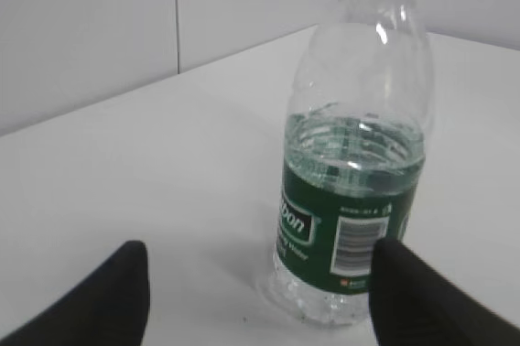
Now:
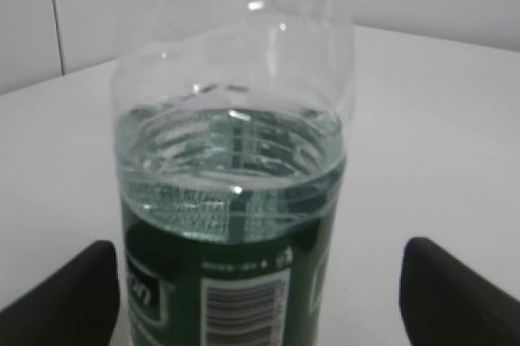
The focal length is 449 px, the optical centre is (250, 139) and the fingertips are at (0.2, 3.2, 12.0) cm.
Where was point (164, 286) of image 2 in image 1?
[314, 220]
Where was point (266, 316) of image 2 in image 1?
[372, 243]
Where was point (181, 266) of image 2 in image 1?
[327, 208]
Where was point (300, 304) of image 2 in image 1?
[392, 239]
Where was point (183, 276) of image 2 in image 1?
[327, 215]
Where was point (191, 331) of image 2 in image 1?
[327, 248]
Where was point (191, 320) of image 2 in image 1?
[328, 241]
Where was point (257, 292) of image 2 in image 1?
[369, 228]
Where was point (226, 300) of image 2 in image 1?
[351, 230]
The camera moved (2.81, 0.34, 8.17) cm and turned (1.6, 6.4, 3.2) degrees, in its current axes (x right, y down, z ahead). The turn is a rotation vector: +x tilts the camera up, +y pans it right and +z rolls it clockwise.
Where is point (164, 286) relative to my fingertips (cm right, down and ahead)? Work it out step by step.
Same point in image 1: (314, 220)
Lens distortion: small
Corrected for the turn = (314, 220) rotated by (-1.6, -6.4, -3.2) degrees = (268, 230)
Shift in x = 268 - 164 = 104 px
Pixels from centre = 268 - 250 = 18 px
Depth = (focal length * move right - pixels from centre * move ahead) / shift = (449 * 2.81 - 18 * 8.17) / 104 = (1261.69 - 147.06) / 104 = 1114.63 / 104 = 10.7 cm
Right of the camera = (x - centre x) * depth / focal length = (164 - 250) * 10.7 / 449 = -2.0 cm
Down from the camera = (y - centre y) * depth / focal length = (286 - 139) * 10.7 / 449 = 3.5 cm
From the fingertips = (right, down, depth) - fingertips = (-2.0, 3.5, 10.7) - (0.2, 3.2, 12.0) = (-2.2, 0.3, -1.3) cm
Between the fingers? maybe
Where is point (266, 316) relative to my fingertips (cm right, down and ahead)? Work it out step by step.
Same point in image 1: (372, 243)
Lens distortion: small
Corrected for the turn = (372, 243) rotated by (-1.6, -6.4, -3.2) degrees = (326, 248)
Shift in y = 248 - 316 = -68 px
Pixels from centre = 248 - 139 = 109 px
Depth = (focal length * move down - pixels from centre * move ahead) / shift = (449 * 0.34 - 109 * 8.17) / (-68) = (152.66 - 890.53) / (-68) = -737.87 / (-68) = 10.9 cm
Right of the camera = (x - centre x) * depth / focal length = (266 - 250) * 10.9 / 449 = 0.4 cm
Down from the camera = (y - centre y) * depth / focal length = (316 - 139) * 10.9 / 449 = 4.3 cm
From the fingertips = (right, down, depth) - fingertips = (0.4, 4.3, 10.9) - (0.2, 3.2, 12.0) = (0.2, 1.1, -1.1) cm
Between the fingers? yes
